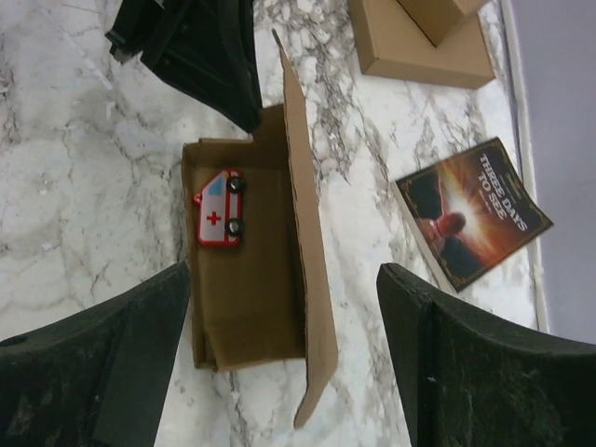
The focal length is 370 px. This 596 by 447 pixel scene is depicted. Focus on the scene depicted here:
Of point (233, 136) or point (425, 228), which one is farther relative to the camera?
point (425, 228)

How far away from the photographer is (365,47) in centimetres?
43.6

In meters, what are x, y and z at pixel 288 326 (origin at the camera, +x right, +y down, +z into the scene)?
(-0.010, 0.088, 0.320)

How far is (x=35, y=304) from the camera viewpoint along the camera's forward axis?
272 millimetres

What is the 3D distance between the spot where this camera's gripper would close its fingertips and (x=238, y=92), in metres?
0.149

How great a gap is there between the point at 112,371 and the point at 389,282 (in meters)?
0.092

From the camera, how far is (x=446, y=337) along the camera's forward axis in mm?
85

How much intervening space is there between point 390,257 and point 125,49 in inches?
12.31

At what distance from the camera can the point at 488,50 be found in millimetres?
511

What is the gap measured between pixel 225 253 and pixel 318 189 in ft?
0.404

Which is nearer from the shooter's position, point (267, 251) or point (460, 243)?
point (267, 251)

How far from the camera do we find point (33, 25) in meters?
0.315

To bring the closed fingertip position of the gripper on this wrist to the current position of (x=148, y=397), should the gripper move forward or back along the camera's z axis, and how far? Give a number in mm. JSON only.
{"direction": "back", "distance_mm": 43}

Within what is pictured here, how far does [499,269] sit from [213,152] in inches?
15.13

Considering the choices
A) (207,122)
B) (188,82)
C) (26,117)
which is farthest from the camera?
(207,122)

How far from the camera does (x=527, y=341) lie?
7.0cm

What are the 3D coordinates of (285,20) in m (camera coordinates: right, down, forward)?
(-0.017, -0.237, 0.423)

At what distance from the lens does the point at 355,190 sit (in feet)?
1.339

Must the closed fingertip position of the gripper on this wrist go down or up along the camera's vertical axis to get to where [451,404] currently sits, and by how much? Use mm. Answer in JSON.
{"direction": "down", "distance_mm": 22}

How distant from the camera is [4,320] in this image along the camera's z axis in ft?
0.862

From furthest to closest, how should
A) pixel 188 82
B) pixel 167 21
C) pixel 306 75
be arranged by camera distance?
pixel 306 75 → pixel 188 82 → pixel 167 21

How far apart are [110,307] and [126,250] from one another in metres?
0.228

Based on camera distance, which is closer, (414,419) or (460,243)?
(414,419)

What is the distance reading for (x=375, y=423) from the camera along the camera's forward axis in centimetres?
35.6

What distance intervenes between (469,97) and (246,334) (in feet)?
1.491

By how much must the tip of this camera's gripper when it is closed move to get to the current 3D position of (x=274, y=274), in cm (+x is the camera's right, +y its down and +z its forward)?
(-1.7, 2.8, 19.6)

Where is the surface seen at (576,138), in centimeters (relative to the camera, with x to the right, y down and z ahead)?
(38.1, -11.9, 49.8)
